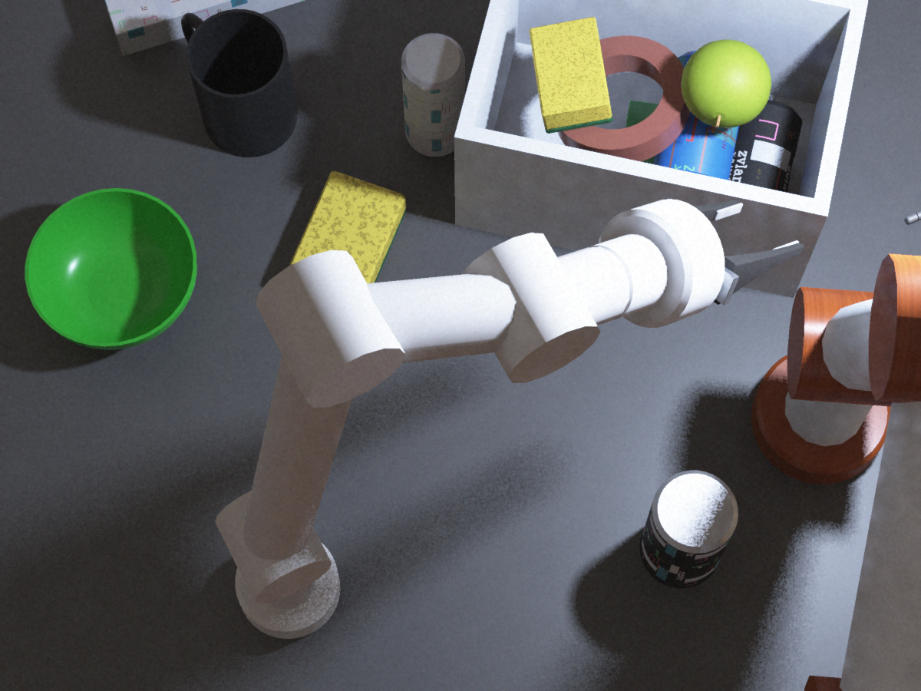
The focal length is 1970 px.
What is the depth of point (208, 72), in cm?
172.7
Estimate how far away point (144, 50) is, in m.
1.782
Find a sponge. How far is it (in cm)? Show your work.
Location: (570, 75)
Endpoints: (561, 22), (579, 128)
Size in pixels = √((579 − 561)² + (128 − 22)²) = 108 px
Actual size ≈ 9.1 cm
Depth = focal length × actual size ÷ size in pixels = 1970 × 9.1 ÷ 108 = 166.0 cm
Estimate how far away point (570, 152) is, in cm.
155.6
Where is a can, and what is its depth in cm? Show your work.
Location: (433, 93)
Endpoints: (403, 95), (464, 95)
Size in pixels = 464 − 403 = 61 px
Actual size ≈ 5.2 cm
Depth = focal length × actual size ÷ size in pixels = 1970 × 5.2 ÷ 61 = 167.9 cm
